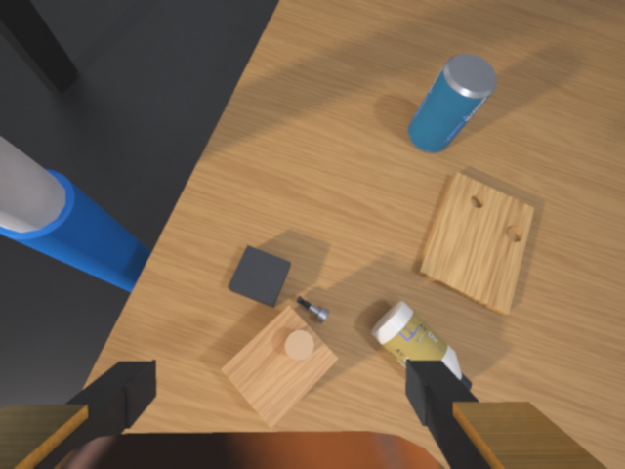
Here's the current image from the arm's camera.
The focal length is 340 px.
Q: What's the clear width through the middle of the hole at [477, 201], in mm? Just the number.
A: 19
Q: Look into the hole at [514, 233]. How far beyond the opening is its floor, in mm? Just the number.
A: 9
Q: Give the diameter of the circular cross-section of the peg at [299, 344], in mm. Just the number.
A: 25
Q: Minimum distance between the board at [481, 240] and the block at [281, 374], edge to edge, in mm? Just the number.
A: 153
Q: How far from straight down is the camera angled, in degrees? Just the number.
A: 21
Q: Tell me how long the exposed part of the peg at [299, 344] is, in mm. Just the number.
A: 26
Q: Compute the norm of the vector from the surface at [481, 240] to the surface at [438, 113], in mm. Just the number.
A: 173
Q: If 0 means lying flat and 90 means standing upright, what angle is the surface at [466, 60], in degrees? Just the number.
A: 0
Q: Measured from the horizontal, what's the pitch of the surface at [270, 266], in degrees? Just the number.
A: 0
